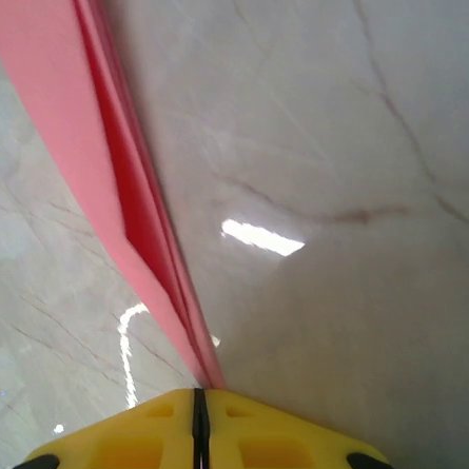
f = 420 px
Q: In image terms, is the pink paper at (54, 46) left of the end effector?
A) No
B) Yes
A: B
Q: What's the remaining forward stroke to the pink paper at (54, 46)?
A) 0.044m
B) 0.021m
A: B
